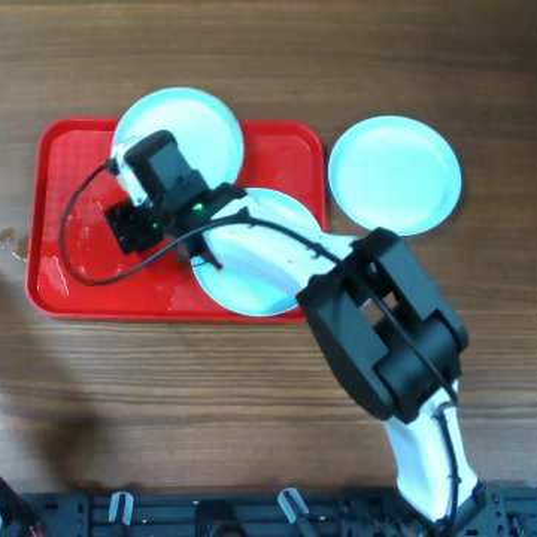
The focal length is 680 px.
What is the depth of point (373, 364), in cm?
51.0
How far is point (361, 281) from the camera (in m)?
0.547
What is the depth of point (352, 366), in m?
0.514
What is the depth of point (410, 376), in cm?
51.7
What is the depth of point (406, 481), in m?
0.670
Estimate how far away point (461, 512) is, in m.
0.672
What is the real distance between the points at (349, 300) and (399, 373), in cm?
6.8
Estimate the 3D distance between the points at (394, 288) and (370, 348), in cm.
7.5
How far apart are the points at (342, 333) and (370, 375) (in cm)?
3.9
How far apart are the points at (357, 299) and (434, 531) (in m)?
0.294
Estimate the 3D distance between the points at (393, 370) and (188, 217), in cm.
27.2
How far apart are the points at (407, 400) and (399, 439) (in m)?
0.097
